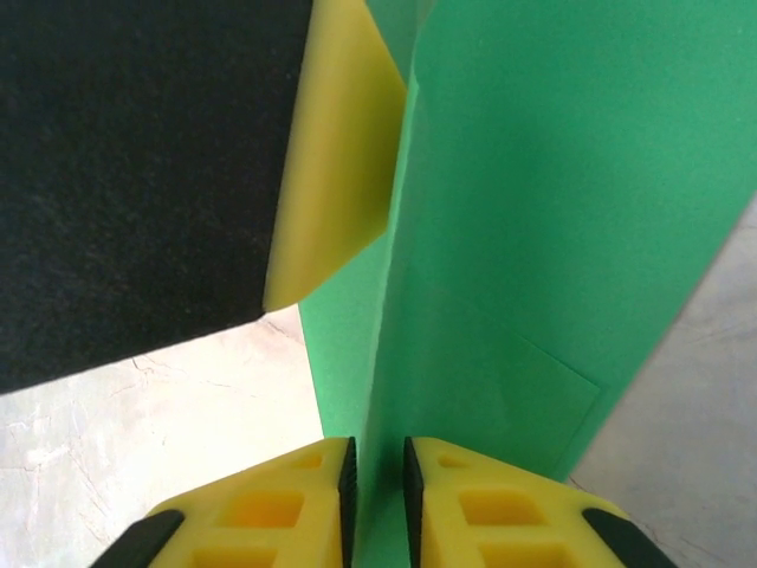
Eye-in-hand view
Input: How much left-right adjustment before the fingers are lined up with the paper at (557,214) in inches? Reply in plain English.
Output: 1.2 inches to the right, more or less.
Input: Which one, up or down in the camera frame, makes the tool point straight at the paper at (557,214)? Reply in plain English.
Output: Move up in the image.
Input: tcp to the paper at (557,214) along the approach axis, how far
(Unit: inches) Reply in plain English.
Output: Estimated 0.5 inches.
